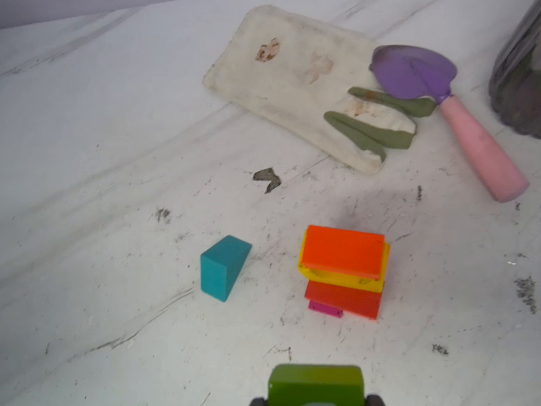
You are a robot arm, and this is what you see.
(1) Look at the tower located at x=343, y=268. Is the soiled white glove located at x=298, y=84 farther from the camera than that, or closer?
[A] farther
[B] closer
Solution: A
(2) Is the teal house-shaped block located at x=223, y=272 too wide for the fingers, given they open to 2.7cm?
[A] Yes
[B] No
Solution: A
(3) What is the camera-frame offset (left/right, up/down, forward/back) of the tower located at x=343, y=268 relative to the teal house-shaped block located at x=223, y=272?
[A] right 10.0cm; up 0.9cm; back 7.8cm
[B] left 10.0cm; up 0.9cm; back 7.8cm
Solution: A
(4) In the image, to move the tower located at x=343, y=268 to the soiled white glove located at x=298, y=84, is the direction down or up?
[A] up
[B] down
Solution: A
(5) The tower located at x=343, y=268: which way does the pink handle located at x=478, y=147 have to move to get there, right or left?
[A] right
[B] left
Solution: B
